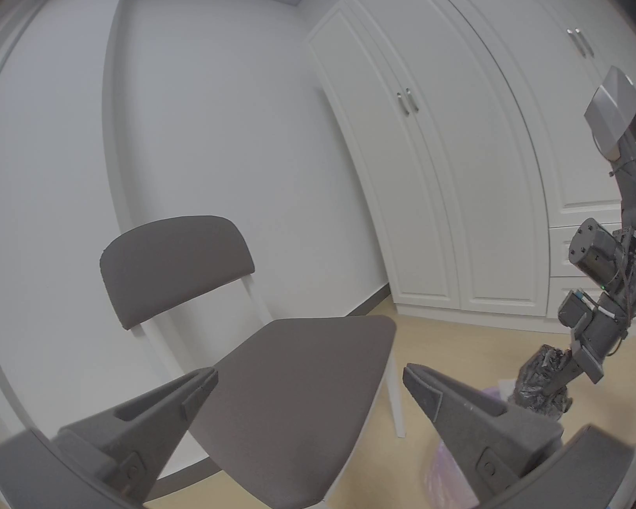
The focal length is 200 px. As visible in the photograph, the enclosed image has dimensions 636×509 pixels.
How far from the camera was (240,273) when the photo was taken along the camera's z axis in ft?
1.776

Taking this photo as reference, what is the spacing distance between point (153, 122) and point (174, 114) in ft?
0.354

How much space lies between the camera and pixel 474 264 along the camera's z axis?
2.448 ft

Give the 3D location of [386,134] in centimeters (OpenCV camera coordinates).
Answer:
(31.9, -55.5, 84.8)

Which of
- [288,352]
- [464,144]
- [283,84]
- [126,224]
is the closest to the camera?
[288,352]

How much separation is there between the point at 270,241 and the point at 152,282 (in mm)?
633

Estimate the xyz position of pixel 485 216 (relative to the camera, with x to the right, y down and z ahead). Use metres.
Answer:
(0.653, -0.159, 0.659)

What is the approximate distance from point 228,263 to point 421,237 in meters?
0.836

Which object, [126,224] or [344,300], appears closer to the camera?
[126,224]

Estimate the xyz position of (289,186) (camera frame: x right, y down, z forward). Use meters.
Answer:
(-0.147, -0.359, 1.040)

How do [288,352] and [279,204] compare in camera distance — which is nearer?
[288,352]

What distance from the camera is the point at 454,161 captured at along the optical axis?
2.230 ft

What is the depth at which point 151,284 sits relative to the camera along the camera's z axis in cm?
34.1

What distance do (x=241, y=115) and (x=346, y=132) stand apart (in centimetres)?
55.4

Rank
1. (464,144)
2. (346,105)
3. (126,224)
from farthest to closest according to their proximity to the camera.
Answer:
(346,105), (464,144), (126,224)

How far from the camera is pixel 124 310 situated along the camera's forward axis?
281 millimetres

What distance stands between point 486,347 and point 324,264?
89.0 centimetres

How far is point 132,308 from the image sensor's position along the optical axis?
0.294 m

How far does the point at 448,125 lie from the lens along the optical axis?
639 mm

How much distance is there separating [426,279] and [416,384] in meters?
1.019

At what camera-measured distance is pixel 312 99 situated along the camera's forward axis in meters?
1.197

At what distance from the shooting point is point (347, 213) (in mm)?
1279

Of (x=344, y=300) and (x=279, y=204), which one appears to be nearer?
(x=279, y=204)
